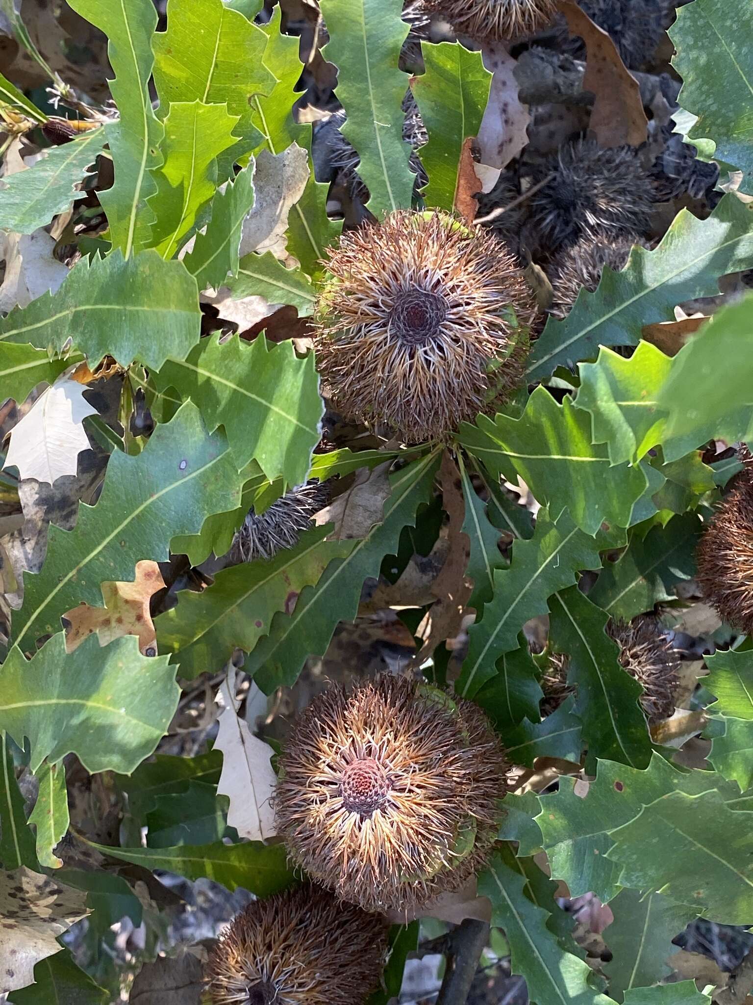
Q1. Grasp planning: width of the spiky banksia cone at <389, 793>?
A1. 9.0 centimeters

